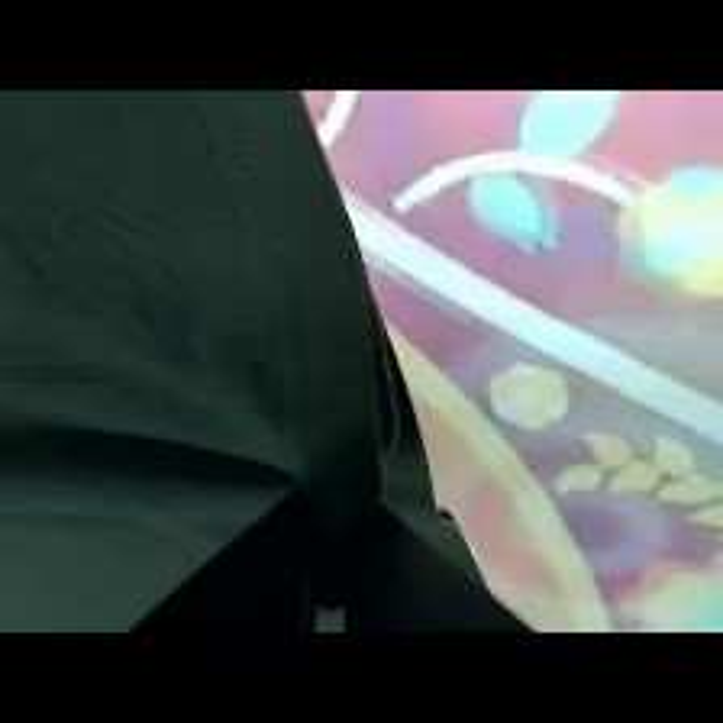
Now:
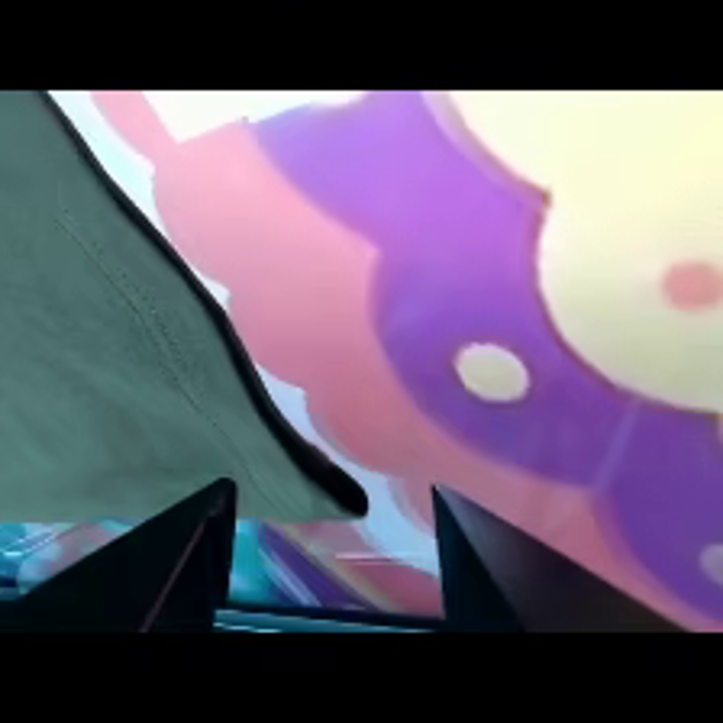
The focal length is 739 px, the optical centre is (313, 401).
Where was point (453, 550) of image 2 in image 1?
on the gripper
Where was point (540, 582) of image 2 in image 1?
on the gripper
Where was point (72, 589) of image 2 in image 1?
on the gripper
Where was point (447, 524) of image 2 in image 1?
on the gripper
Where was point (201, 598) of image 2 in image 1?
on the gripper
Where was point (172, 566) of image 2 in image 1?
on the gripper
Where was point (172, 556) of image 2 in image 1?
on the gripper
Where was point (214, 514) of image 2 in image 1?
on the gripper
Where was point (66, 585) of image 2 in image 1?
on the gripper
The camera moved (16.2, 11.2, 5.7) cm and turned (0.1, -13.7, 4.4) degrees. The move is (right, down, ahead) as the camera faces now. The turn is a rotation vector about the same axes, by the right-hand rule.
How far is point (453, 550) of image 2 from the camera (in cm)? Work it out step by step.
Match in image 1: it moves with the camera, so can't triangulate
Depth ~ 14.5 cm
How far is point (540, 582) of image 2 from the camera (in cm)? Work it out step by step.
Match in image 1: it moves with the camera, so can't triangulate
Depth ~ 11.4 cm
